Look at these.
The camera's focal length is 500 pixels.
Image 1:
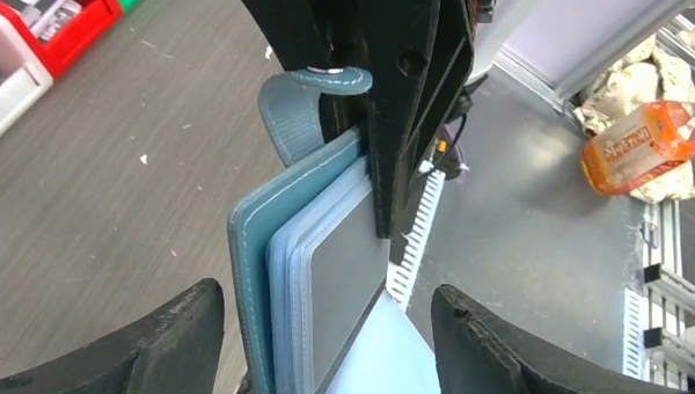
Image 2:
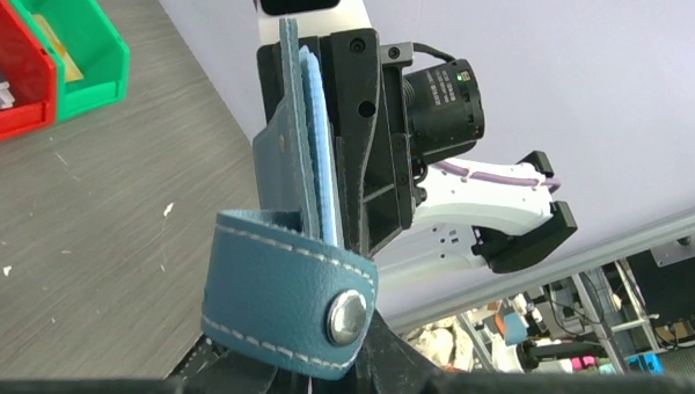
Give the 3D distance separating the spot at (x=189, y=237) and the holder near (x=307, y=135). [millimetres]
598
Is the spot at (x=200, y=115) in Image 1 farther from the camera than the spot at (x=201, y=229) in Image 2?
no
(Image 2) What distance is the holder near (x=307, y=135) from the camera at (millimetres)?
119
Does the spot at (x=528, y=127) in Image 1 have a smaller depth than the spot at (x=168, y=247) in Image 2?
no
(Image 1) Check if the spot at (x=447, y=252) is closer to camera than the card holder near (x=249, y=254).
no
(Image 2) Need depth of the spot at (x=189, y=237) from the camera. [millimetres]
675
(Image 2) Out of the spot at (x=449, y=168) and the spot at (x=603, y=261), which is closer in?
spot at (x=449, y=168)
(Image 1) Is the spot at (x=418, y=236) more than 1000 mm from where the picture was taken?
no
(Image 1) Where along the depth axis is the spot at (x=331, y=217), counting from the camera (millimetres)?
144
